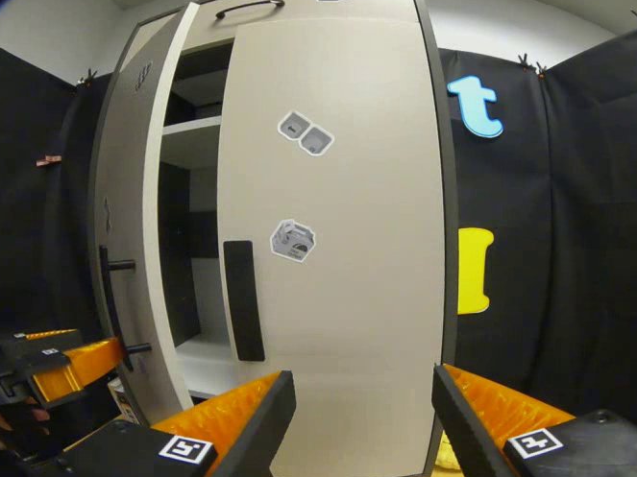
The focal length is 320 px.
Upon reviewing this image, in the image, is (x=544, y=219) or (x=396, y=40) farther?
(x=544, y=219)

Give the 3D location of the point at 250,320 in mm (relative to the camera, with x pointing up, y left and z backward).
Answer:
(-103, 78, -331)

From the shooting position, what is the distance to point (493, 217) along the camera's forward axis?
91.5cm

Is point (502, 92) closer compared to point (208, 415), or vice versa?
point (208, 415)

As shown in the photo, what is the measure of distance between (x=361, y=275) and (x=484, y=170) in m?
0.839

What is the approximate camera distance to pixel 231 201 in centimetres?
33.4

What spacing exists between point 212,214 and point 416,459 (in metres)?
0.683

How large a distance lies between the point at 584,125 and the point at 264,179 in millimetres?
1103

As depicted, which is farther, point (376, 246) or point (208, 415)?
point (376, 246)

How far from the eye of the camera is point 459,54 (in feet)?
3.037

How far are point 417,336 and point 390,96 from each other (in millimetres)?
317

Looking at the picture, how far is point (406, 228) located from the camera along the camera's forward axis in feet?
1.047

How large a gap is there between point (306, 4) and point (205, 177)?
1.581 feet

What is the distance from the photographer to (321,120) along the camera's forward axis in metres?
0.323

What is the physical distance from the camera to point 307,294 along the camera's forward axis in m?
0.330

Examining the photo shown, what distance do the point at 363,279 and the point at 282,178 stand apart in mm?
151

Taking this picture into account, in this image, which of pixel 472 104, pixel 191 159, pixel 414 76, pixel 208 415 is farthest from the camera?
pixel 472 104

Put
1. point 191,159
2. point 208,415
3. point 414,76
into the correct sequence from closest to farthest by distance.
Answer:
1. point 208,415
2. point 414,76
3. point 191,159

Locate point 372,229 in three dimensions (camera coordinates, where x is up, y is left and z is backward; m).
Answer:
(0.010, -0.057, -0.322)

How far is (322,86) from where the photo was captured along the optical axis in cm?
32.2

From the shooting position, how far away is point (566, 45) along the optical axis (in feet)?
3.387

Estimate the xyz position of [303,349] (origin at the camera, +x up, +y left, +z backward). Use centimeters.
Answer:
(-14.5, 2.0, -33.5)

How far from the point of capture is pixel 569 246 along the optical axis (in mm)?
819
